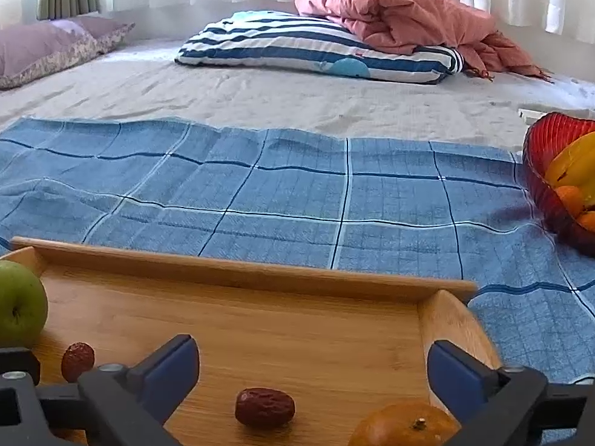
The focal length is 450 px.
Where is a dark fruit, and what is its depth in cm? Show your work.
Position in the image: (264, 409)
Opposite edges: (235, 405), (294, 411)
Size in the image = √((294 - 235)² + (411 - 405)²) = 59 px
True size ≈ 3.0 cm
Distance from the camera = focal length · true size / size in the image = 450 · 3.0 / 59 = 22.9 cm
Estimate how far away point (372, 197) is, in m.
0.460
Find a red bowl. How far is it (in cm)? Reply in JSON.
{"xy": [553, 131], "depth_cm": 47.9}
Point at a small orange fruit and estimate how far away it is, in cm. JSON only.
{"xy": [569, 196], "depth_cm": 40.0}
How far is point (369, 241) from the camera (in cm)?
39.6
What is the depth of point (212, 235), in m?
0.392
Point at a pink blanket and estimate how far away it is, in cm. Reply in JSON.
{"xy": [395, 19], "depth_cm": 97.2}
